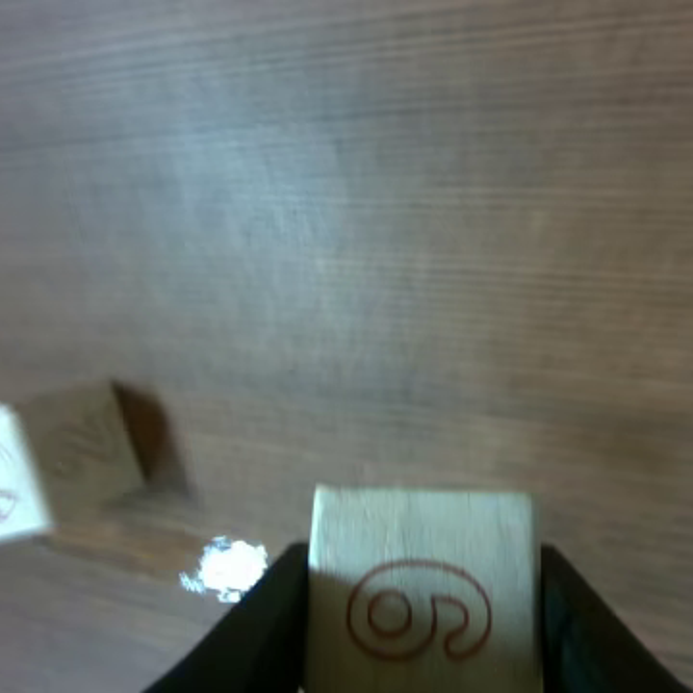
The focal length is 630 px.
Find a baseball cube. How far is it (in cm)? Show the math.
Position in the image: (39, 459)
Opposite edges: (20, 402), (60, 522)
Apparent span = sqrt((60 - 20)^2 + (522 - 402)^2) = 126 px
Physical span ≈ 3.0 cm
Depth = focal length * physical span / apparent span = 630 * 3.0 / 126 = 15.0 cm
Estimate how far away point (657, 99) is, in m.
0.114
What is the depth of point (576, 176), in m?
0.120
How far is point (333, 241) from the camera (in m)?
0.140
